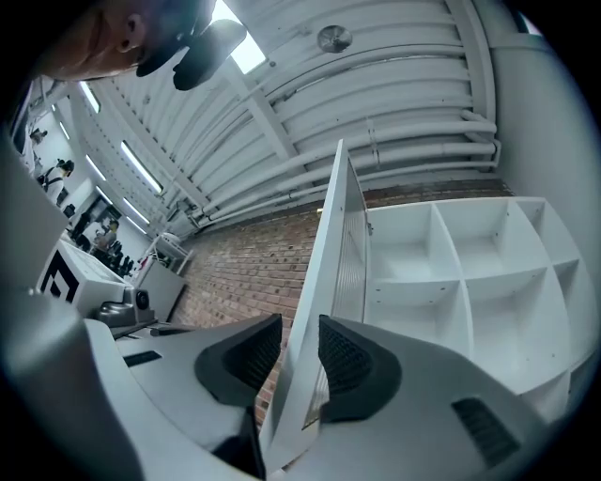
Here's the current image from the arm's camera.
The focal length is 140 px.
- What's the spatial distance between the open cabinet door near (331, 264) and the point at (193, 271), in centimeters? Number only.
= 225.5
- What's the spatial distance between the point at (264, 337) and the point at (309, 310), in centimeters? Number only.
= 4.6
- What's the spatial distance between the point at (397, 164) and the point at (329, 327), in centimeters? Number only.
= 124.5
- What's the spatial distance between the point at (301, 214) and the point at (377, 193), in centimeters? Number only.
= 69.2
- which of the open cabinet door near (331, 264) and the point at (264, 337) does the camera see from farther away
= open cabinet door near (331, 264)
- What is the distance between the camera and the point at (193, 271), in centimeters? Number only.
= 172.5
